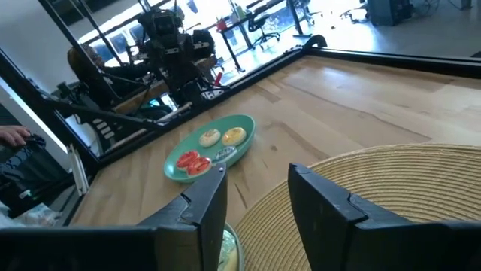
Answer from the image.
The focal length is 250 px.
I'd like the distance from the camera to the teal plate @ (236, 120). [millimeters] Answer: 542
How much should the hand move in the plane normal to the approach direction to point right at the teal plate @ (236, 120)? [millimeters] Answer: left by 18, down by 103
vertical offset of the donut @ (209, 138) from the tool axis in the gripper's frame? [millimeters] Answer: down by 133
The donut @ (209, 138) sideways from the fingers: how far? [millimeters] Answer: left by 75
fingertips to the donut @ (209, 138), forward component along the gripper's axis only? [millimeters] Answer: 390
